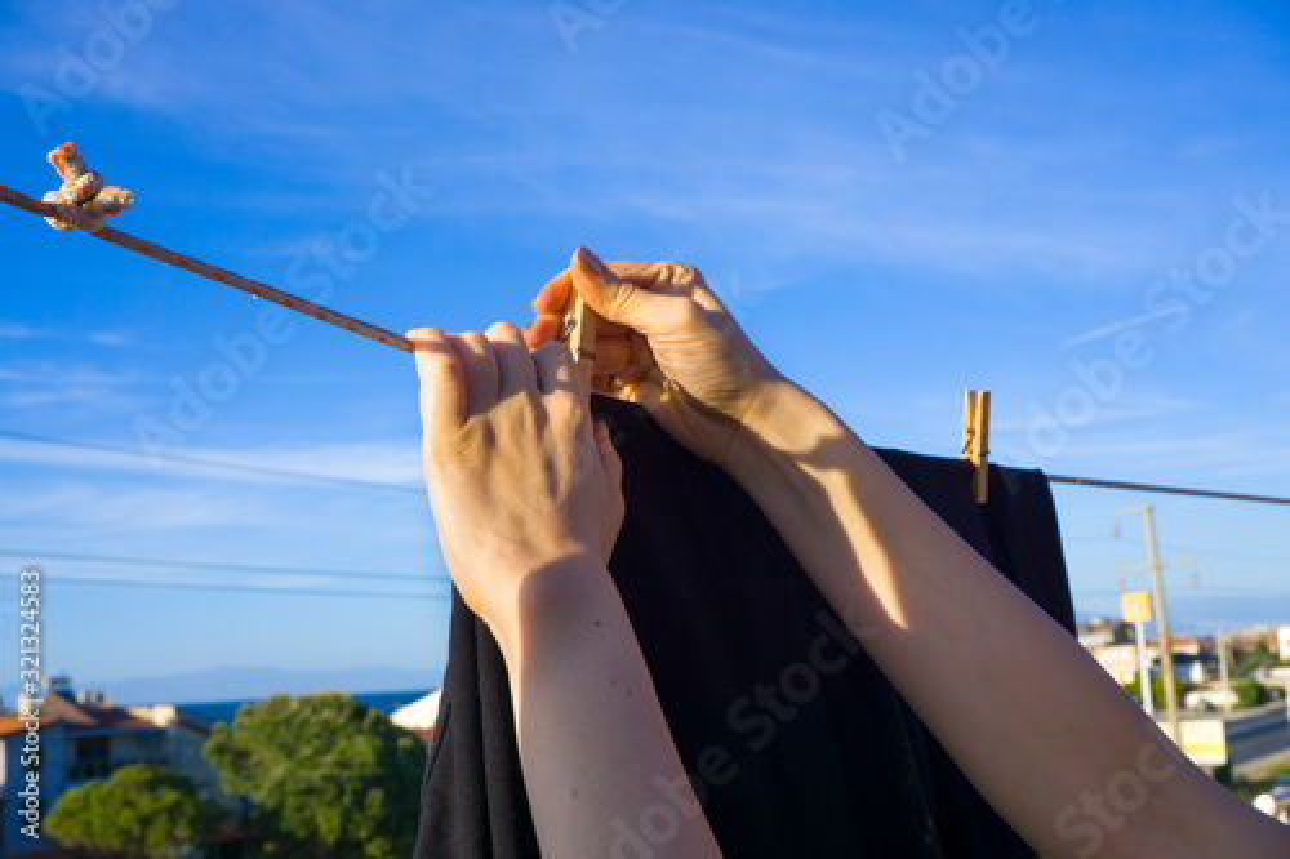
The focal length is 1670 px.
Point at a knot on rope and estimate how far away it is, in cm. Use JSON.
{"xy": [83, 194], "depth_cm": 68.4}
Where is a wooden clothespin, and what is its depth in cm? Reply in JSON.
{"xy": [979, 439], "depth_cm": 112.5}
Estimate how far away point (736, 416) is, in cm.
87.0
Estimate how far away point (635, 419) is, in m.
0.890
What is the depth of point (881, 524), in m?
0.829
